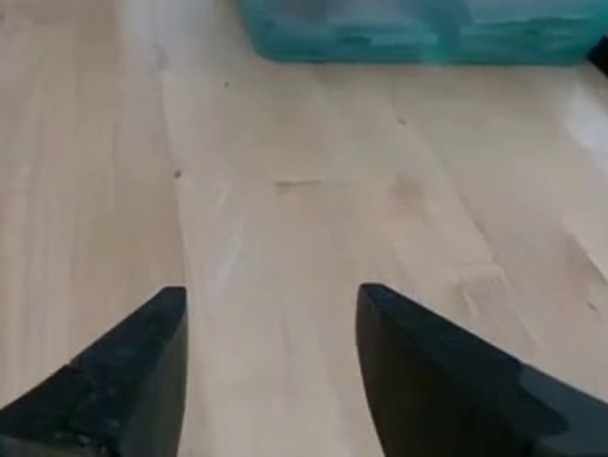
The range from the camera to point x=162, y=390 is 7.8 cm.
Point x=340, y=361 has a depth from the camera of 23.8 cm.
Point x=315, y=373 sits 23.1 cm from the camera.
In this image, the depth of point x=263, y=386 is roughly 22.2 cm.
